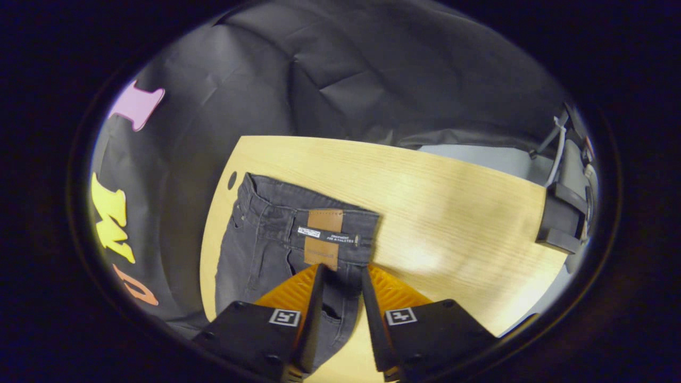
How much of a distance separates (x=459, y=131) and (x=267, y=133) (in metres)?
0.921

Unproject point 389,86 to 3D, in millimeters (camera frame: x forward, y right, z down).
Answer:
(591, 214, -549)

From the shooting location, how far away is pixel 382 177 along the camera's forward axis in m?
0.169

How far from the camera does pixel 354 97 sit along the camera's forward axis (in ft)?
2.234

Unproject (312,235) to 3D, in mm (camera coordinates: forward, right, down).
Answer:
(178, -31, 49)

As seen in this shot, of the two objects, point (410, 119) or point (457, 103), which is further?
point (410, 119)

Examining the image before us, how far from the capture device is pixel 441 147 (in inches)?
31.20

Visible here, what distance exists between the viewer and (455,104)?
55.0cm

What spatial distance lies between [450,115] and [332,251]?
0.876 metres

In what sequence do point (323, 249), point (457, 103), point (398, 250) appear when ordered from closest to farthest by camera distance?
point (398, 250)
point (323, 249)
point (457, 103)

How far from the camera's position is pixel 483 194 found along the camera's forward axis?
0.113m

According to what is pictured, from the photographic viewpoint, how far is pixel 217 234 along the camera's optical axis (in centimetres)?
35.5

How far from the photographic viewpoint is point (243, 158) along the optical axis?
1.263 feet

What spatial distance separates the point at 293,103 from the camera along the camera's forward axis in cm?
57.4

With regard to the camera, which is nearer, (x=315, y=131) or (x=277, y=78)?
(x=277, y=78)

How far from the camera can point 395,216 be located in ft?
0.500

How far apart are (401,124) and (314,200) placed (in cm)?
81.2

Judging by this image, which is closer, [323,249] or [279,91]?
[323,249]

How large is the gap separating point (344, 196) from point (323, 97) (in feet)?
2.418

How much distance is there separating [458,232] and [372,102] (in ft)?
2.616

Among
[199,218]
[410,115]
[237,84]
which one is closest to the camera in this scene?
[237,84]

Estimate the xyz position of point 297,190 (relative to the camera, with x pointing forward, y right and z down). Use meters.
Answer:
(0.216, -0.057, -0.008)

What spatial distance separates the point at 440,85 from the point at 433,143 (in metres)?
0.385
